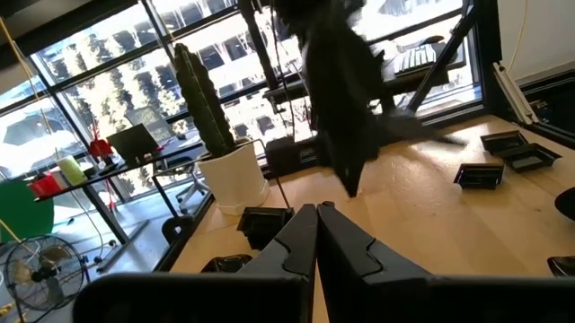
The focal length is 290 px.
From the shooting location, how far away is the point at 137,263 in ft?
7.548

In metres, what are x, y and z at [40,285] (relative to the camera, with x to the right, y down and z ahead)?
(-1.792, 0.874, 2.070)

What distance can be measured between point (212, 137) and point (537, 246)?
552 millimetres

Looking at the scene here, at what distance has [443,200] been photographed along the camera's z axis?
0.451 m

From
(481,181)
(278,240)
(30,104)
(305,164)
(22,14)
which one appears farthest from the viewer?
(30,104)

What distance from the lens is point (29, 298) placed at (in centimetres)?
207.0

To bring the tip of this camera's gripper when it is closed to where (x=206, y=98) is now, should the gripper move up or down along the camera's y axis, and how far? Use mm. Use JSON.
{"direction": "up", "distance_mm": 152}

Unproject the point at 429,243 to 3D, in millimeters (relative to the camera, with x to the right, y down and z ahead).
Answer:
(183, 105, 382)

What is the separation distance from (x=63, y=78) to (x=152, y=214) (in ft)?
6.190

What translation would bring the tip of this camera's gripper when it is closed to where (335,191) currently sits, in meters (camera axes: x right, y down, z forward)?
(0.083, 0.037, 0.488)

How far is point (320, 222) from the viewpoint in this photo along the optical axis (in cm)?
8.6

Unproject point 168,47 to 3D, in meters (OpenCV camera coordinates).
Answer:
(-1.322, -1.276, 3.138)

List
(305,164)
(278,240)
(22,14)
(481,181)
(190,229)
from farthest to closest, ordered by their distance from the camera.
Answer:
(22,14) → (305,164) → (190,229) → (481,181) → (278,240)

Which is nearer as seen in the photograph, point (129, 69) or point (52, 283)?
point (52, 283)

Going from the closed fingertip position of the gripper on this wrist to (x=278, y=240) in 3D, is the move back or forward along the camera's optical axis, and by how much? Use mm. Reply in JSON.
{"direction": "back", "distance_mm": 37}

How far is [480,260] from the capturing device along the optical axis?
0.331 m

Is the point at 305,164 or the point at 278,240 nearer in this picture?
the point at 278,240

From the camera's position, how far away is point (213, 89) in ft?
1.974

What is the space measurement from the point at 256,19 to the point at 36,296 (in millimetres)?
2439

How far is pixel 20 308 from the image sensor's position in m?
2.058

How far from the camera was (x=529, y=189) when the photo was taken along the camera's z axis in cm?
40.5

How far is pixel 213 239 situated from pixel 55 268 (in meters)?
2.221

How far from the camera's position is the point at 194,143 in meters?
2.011

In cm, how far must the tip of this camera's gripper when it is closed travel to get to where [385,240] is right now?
34.3

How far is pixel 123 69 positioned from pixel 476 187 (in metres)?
3.695

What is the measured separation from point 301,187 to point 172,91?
3058 mm

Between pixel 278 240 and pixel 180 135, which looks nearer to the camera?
pixel 278 240
